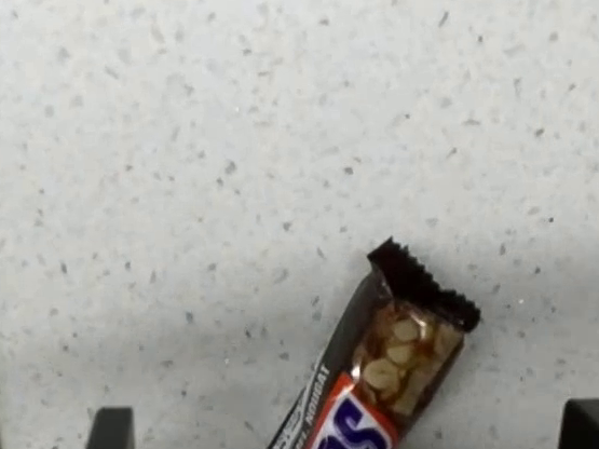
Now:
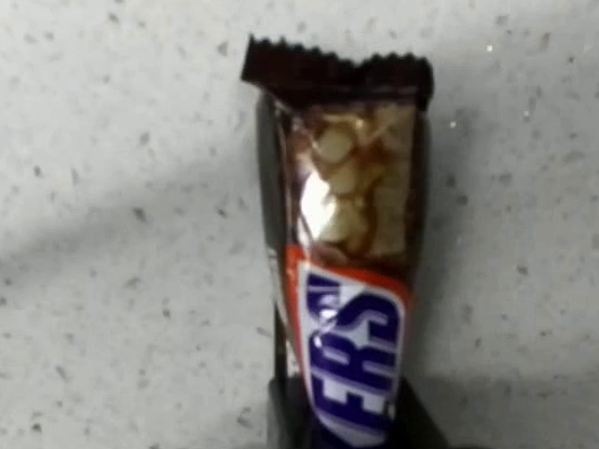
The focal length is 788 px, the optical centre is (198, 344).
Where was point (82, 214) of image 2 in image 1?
[148, 304]
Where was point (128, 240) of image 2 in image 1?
[175, 332]
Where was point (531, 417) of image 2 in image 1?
out of view
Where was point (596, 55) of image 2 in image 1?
[523, 309]
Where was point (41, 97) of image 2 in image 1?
[149, 216]
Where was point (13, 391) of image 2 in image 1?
[47, 416]
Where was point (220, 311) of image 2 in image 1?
[222, 402]
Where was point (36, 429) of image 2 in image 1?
out of view
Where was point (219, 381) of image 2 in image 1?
out of view
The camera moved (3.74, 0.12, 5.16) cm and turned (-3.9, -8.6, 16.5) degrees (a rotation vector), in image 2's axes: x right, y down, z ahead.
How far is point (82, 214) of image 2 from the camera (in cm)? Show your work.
Match in image 1: (148, 304)
Lens distortion: small
Without the rotation = (148, 304) rotated by (3.9, 8.6, -16.5) degrees = (248, 250)
Shift in x = 248 - 82 = 166 px
Pixels from centre = 248 - 198 = 50 px
Depth = (focal length * move right - pixels from centre * move ahead) / shift = (788 * 3.74 - 50 * 5.16) / 166 = (2947.12 - 258) / 166 = 2689.12 / 166 = 16.2 cm
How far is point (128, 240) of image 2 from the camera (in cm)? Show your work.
Match in image 1: (175, 332)
Lens distortion: small
Without the rotation = (175, 332) rotated by (3.9, 8.6, -16.5) degrees = (282, 269)
Shift in x = 282 - 128 = 154 px
Pixels from centre = 282 - 198 = 84 px
Depth = (focal length * move right - pixels from centre * move ahead) / shift = (788 * 3.74 - 84 * 5.16) / 154 = (2947.12 - 433.44) / 154 = 2513.68 / 154 = 16.3 cm
